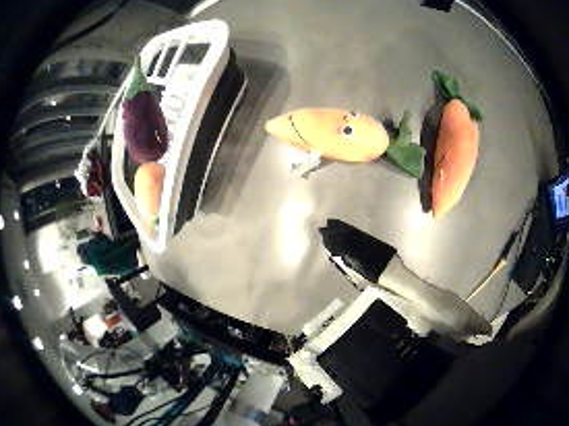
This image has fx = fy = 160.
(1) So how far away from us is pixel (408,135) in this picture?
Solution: About 14.4 cm.
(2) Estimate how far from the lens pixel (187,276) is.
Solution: About 42.3 cm.
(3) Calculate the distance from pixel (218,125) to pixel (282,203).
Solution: About 16.4 cm.
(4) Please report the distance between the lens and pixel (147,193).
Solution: About 19.8 cm.
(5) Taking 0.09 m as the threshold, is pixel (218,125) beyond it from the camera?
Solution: Yep.
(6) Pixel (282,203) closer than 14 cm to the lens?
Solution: Nope.
